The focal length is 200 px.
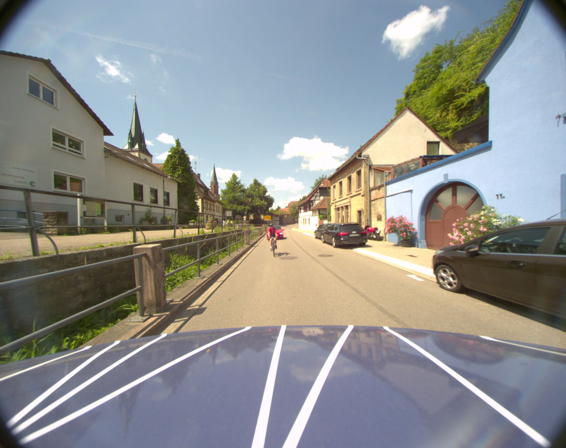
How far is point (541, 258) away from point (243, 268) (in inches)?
283

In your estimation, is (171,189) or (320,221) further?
(320,221)

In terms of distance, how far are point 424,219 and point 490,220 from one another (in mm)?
3963

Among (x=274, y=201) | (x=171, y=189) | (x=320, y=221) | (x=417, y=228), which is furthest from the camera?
(x=274, y=201)

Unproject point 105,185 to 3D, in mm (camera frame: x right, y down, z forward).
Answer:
(-14802, -3363, 16504)

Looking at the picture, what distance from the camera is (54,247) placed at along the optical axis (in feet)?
17.0

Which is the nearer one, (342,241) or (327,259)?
(327,259)

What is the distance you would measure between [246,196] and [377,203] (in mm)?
46896

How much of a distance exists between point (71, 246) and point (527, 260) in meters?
9.90

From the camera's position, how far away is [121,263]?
4.22 meters

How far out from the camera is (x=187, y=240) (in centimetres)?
774

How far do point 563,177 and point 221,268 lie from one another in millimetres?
9880

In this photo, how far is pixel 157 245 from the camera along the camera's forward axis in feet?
18.8

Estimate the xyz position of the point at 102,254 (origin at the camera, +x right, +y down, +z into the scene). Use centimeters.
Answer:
(-380, 60, 416)

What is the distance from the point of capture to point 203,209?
35.3 meters

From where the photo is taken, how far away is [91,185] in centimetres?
1492

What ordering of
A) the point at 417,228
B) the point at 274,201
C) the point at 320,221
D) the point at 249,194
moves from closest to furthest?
the point at 417,228
the point at 320,221
the point at 249,194
the point at 274,201

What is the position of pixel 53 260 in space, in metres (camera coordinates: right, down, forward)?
(-4.16, 0.62, 3.58)

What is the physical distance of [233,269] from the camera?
299 inches

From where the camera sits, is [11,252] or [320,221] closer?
[11,252]

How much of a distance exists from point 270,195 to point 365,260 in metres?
57.5

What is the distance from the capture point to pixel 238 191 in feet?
185

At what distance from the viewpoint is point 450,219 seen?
8785 mm
